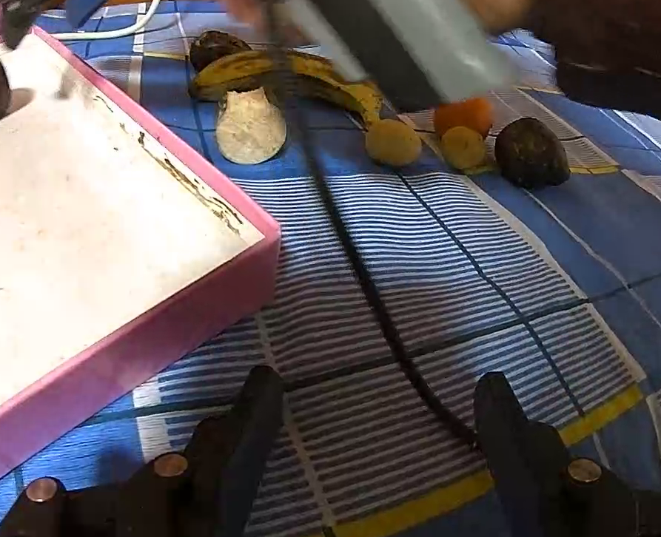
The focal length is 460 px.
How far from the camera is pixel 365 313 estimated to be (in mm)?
151

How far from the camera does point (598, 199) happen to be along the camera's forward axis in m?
0.258

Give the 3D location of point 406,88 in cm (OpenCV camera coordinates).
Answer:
(2.0, -5.0, 11.9)

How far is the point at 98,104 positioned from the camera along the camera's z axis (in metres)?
0.191

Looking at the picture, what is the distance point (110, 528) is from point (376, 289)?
0.117m

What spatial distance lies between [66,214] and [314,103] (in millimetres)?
173

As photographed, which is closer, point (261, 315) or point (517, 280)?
point (261, 315)

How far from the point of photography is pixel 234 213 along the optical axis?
13.7 centimetres

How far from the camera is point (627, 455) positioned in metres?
0.126

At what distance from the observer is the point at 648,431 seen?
5.27 inches

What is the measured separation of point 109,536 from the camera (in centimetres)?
6.7

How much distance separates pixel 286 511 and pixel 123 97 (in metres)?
0.171

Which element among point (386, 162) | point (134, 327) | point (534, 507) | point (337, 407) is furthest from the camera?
point (386, 162)

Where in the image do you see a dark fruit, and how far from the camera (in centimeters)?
(530, 153), 23.9 centimeters

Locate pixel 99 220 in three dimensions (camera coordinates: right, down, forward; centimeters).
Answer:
(-8.9, -1.8, 15.8)

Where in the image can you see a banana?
(262, 69)

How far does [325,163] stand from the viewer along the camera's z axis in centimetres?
22.3

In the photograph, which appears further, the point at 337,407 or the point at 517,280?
the point at 517,280

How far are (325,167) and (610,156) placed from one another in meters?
0.265

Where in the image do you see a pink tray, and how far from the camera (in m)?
[84, 373], 0.092 m
